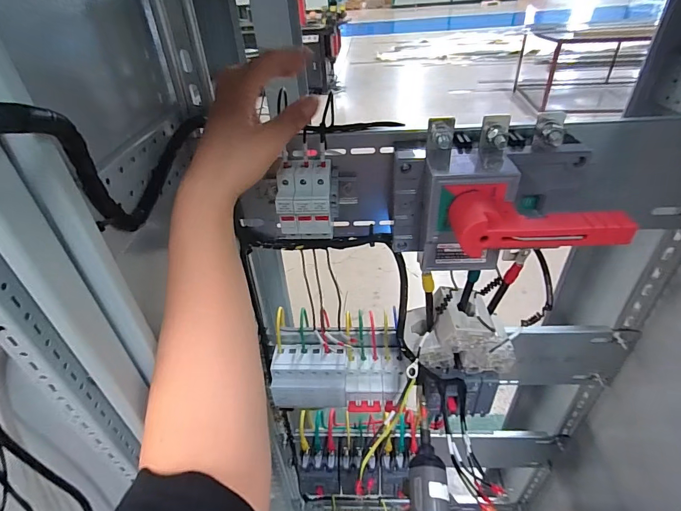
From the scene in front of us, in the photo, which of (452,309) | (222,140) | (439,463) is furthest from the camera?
(452,309)

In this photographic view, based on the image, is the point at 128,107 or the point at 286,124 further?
the point at 128,107

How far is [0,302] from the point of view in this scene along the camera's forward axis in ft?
0.74

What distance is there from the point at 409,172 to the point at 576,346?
1.416ft

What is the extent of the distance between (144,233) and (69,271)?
0.09 metres

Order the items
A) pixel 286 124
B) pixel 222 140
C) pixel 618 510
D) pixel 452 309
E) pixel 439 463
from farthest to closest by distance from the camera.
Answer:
1. pixel 618 510
2. pixel 452 309
3. pixel 439 463
4. pixel 286 124
5. pixel 222 140

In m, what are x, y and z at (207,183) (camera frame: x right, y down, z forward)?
(-0.100, -0.054, 0.284)

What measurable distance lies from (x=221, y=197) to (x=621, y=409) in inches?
27.00

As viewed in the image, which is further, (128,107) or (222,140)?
(128,107)

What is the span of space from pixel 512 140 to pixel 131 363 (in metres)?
0.38

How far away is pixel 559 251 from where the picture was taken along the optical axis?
2.199ft

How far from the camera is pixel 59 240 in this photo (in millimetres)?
222

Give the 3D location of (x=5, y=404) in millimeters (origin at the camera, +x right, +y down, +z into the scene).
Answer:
(-269, 120, 304)

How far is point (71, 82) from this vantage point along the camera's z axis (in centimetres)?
35.2

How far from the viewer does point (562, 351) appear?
596 mm

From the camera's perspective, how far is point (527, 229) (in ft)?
1.00

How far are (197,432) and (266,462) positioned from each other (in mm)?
68

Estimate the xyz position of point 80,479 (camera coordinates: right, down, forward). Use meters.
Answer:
(-0.250, 0.215, 0.363)

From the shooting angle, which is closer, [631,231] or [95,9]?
[631,231]

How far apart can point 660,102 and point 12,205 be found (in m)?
0.68

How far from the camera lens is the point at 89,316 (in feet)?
0.81

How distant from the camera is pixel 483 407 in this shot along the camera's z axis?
56.4 cm

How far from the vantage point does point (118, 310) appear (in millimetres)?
265
